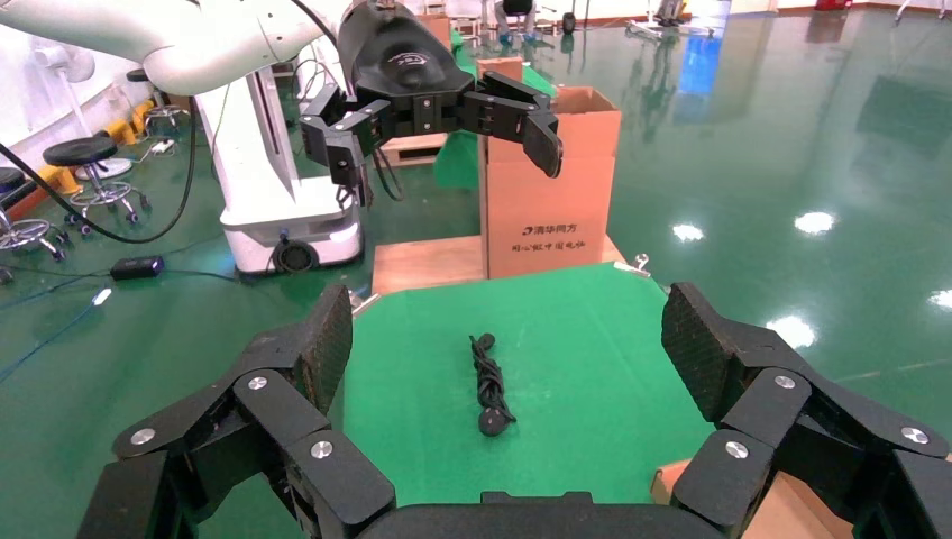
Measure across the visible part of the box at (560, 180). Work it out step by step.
True span ≈ 34.1 cm
Edge pixels: (481, 184), (612, 179)
Span in the image = √((612 − 481)² + (184 − 179)²) = 131 px
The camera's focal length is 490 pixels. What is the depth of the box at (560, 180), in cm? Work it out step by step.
Depth = focal length × true span / span in the image = 490 × 34.1 / 131 = 127.5 cm
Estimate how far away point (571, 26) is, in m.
4.519
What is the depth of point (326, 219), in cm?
186.2
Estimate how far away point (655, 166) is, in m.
2.438
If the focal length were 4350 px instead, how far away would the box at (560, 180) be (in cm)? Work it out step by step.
Depth = focal length × true span / span in the image = 4350 × 34.1 / 131 = 1132.3 cm
